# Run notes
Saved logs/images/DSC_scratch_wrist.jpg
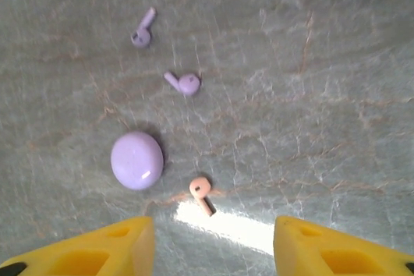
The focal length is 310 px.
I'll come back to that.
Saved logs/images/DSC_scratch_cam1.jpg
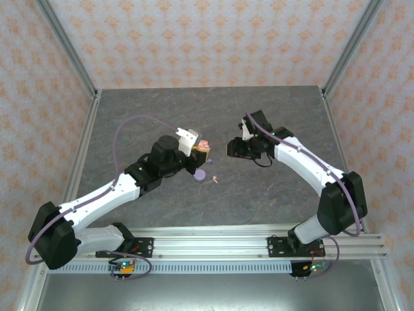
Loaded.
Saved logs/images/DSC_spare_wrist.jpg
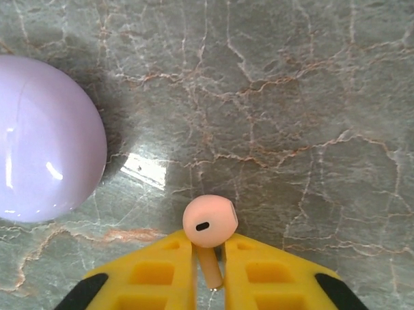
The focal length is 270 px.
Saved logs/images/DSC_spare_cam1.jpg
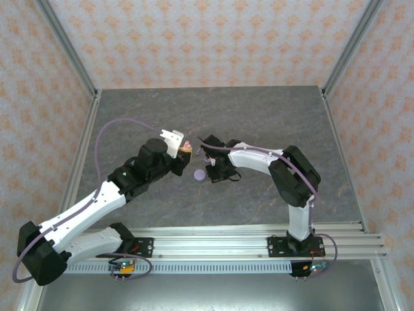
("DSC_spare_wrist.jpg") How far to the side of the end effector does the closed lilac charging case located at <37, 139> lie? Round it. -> Left 5 centimeters
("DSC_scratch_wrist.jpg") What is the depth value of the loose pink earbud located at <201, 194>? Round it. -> ~24 centimeters
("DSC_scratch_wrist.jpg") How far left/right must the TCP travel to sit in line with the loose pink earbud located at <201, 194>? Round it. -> Left 1 centimeter
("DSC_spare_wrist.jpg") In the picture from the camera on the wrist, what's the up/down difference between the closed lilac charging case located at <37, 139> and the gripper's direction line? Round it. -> Up 4 centimeters
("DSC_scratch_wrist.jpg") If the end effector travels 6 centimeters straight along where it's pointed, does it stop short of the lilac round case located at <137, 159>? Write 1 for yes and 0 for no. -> 1
